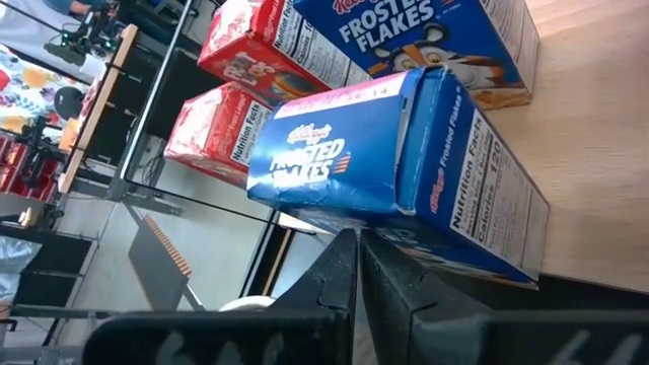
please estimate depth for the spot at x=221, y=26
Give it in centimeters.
around 20.5 cm
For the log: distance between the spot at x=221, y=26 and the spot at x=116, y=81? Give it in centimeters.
around 261.2 cm
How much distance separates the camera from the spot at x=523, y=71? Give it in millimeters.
around 168 mm
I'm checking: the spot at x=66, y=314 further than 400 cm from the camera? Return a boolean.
false
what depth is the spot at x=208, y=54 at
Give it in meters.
around 0.214 m
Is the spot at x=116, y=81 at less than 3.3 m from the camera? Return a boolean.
true
